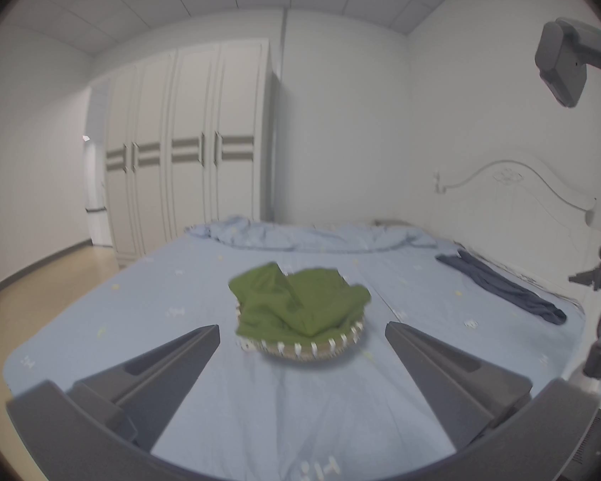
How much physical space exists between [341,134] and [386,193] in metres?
0.81

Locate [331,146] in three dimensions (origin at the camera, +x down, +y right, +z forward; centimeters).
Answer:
(-96.3, 31.9, 174.0)

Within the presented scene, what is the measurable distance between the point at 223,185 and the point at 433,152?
1901 mm

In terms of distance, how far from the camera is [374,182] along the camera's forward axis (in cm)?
188.1

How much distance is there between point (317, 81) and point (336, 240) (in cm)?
171.3

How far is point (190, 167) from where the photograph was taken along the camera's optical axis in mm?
1234

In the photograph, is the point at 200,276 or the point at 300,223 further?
the point at 300,223

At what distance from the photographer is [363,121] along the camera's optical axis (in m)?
1.67

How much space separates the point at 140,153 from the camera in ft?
3.75

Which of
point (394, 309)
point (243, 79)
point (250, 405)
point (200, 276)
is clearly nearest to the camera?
point (250, 405)

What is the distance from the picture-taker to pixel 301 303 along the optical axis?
1.407ft

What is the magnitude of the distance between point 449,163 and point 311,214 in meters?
1.40

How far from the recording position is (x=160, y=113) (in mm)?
1066

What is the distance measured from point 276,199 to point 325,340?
1718 mm

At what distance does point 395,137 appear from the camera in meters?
1.74

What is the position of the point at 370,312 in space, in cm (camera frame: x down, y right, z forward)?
(19.6, 19.0, 46.4)

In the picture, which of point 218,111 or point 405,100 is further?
point 405,100

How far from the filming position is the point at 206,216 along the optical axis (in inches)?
53.69

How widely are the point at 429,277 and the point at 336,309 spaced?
593mm

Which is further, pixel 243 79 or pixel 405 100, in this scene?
pixel 405 100

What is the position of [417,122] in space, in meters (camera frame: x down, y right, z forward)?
(-1.279, 1.272, 1.576)

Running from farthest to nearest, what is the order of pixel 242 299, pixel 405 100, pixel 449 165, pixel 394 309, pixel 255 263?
pixel 405 100
pixel 449 165
pixel 255 263
pixel 394 309
pixel 242 299

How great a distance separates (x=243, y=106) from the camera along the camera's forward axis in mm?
1138
